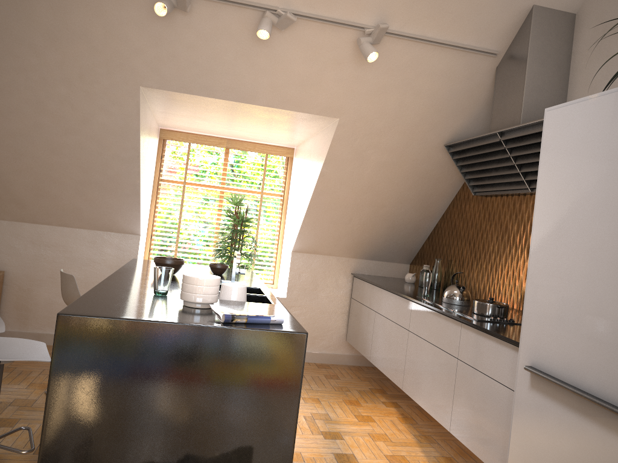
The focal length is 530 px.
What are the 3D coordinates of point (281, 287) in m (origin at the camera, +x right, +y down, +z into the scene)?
(-0.29, 0.84, 5.64)

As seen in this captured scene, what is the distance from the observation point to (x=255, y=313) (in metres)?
2.53

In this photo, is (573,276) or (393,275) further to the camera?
(393,275)

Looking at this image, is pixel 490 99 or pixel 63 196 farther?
pixel 63 196

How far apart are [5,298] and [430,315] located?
12.3 feet

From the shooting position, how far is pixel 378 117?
4.04 meters

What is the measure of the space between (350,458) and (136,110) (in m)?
2.78

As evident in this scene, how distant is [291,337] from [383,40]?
7.13 feet

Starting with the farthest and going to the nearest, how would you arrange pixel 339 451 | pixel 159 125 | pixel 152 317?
pixel 159 125
pixel 339 451
pixel 152 317

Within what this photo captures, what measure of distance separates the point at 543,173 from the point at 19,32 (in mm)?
3201

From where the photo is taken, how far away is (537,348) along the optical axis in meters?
2.19

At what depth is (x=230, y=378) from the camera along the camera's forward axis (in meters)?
2.20

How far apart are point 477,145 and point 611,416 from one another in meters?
2.34

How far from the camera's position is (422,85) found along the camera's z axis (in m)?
3.83

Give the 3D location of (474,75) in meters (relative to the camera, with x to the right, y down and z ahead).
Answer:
(1.17, -0.94, 3.78)

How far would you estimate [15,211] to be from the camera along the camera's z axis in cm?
471

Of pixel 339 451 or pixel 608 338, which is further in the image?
pixel 339 451

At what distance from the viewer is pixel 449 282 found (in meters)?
4.66

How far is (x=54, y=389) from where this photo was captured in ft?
6.77

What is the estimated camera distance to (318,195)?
15.4 ft

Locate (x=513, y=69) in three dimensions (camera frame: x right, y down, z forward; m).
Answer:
(1.35, -0.91, 3.51)

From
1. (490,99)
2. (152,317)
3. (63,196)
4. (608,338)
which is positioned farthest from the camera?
(63,196)

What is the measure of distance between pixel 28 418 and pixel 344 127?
113 inches
